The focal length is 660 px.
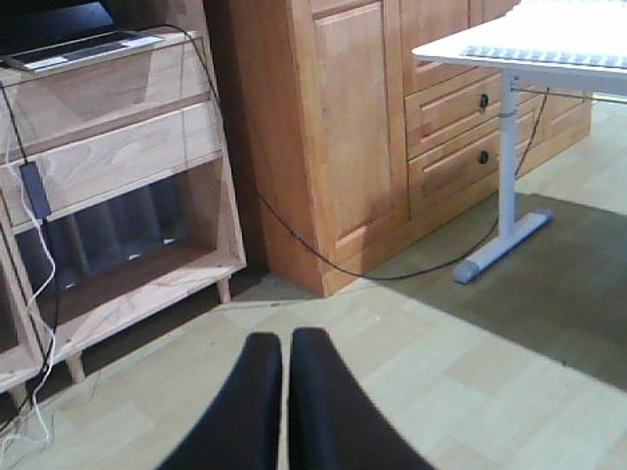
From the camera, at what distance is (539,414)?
1.40 meters

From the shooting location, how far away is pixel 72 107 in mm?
1401

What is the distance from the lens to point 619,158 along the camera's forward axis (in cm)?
247.8

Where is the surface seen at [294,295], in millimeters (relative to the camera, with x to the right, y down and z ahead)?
(-53, 174, 1887)

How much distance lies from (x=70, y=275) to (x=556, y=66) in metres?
1.38

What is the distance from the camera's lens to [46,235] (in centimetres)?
157.2

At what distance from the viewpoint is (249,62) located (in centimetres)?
169.0

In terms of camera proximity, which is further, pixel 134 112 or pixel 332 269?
pixel 332 269

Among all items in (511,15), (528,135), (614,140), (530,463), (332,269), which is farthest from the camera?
(614,140)

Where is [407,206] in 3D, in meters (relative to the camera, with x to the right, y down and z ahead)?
(0.284, -0.087, 2.019)

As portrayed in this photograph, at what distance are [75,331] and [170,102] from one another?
0.62 meters

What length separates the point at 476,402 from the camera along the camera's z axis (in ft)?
4.74

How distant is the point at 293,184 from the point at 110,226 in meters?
0.59

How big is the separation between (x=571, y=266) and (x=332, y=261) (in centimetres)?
66.1

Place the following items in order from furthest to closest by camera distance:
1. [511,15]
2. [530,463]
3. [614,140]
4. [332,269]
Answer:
[614,140] → [332,269] → [511,15] → [530,463]

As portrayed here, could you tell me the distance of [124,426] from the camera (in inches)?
58.76

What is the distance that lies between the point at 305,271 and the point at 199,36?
717mm

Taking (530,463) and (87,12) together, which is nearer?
(530,463)

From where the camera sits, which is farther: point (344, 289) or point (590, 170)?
point (590, 170)

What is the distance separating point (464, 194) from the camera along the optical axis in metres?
2.22

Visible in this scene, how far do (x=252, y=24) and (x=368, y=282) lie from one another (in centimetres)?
78.5

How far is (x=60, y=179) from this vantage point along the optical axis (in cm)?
142.6

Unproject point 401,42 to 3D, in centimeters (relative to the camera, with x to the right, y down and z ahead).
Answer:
(24.1, -52.8, 180.5)
